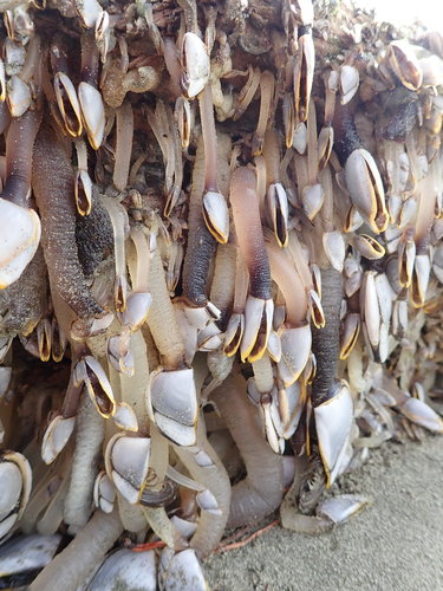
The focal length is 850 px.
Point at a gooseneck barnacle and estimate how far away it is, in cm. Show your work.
Location: (60, 222)
Endpoints: (41, 128), (79, 317)
Span in pixels = √((79 - 41)² + (317 - 128)²) = 193 px
Physical span ≈ 6.5 cm
Distance from the camera = focal length × physical span / span in pixels = 850 × 6.5 / 193 = 28.6 cm
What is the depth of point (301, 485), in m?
0.349
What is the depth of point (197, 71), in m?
0.274
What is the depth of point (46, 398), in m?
0.352
